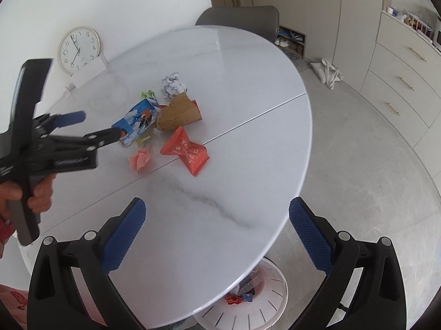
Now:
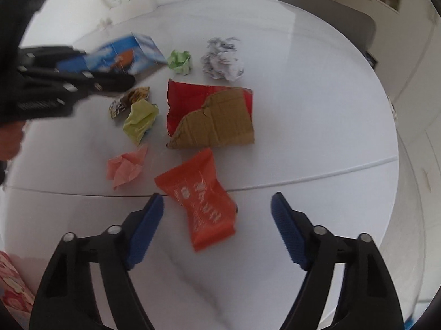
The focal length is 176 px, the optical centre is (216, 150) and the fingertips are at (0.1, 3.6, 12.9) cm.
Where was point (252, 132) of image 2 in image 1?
[199, 114]
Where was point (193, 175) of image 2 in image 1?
[178, 140]
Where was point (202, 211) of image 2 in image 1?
[189, 152]
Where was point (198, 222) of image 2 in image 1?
[189, 157]
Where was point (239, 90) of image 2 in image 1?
[184, 95]
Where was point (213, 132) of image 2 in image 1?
[180, 119]
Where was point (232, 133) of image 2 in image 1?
[189, 116]
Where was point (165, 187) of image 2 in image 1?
[167, 152]
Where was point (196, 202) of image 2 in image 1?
[185, 148]
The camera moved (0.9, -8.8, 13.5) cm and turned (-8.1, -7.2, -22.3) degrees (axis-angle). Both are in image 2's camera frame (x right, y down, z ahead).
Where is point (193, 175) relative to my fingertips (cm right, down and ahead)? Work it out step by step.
In image 1: (178, 140)
Lens distortion: small
Without the rotation = (178, 140) rotated by (8.1, 7.2, 22.3) degrees = (211, 106)
Shift in y = 106 - 175 = -69 px
Pixels from centre = 106 - 150 = -44 px
Depth = (focal length · move down - pixels from centre · move ahead) / shift = (176 · (-8.8) - (-44) · 13.5) / (-69) = (-1548.8 - (-594)) / (-69) = -954.8 / (-69) = 13.8 cm
Right of the camera = (x - centre x) · depth / focal length = (193 - 216) · 13.8 / 176 = -1.8 cm
Down from the camera = (y - centre y) · depth / focal length = (175 - 150) · 13.8 / 176 = 2.0 cm
From the fingertips = (right, down, depth) - fingertips = (-1.8, 2.0, 13.8) - (0.1, 3.6, 12.9) = (-1.9, -1.6, 0.9) cm
Between the fingers? maybe
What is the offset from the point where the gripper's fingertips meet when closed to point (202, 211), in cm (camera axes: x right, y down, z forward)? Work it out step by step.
In image 1: (189, 152)
Lens distortion: small
Without the rotation = (189, 152) rotated by (8.1, 7.2, 22.3) degrees = (217, 122)
Shift in y = 122 - 211 = -89 px
Pixels from centre = 122 - 150 = -28 px
Depth = (focal length · move down - pixels from centre · move ahead) / shift = (176 · (-8.8) - (-28) · 13.5) / (-89) = (-1548.8 - (-378)) / (-89) = -1170.8 / (-89) = 13.2 cm
Right of the camera ≈ -1.1 cm
Down from the camera ≈ 4.8 cm
From the fingertips = (right, down, depth) - fingertips = (-1.1, 4.8, 13.2) - (0.1, 3.6, 12.9) = (-1.2, 1.2, 0.3) cm
Between the fingers? maybe
